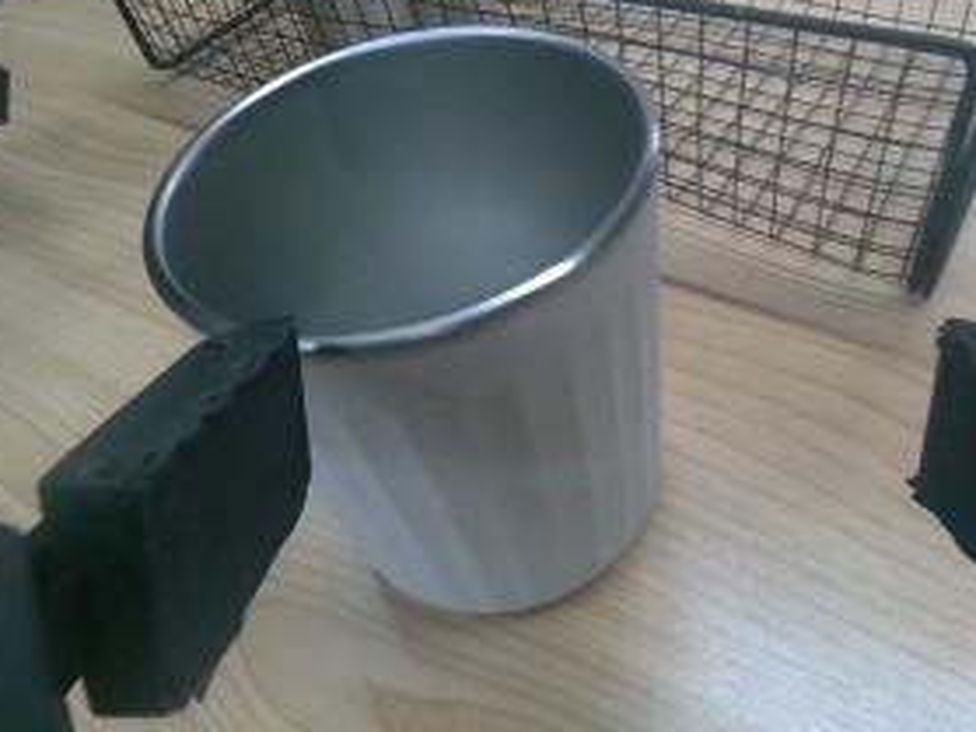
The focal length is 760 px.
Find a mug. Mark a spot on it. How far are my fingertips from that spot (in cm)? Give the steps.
Where the fingertips would meet: at (608, 355), depth ~ 11.2 cm
Mug: at (484, 327), depth ~ 10.0 cm
Ahead = object depth - fingertip depth = 10.0 - 11.2 = -1.2 cm
Right of the fingertips ~ -1.7 cm
Down from the fingertips ~ -0.4 cm
Total distance = sqrt(ahead**2 + right**2 + down**2) = sqrt((-1.2)**2 + (-1.7)**2 + (-0.4)**2) = 2.1 cm
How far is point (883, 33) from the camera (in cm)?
17.4
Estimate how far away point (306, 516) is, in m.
0.197
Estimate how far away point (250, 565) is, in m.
0.075
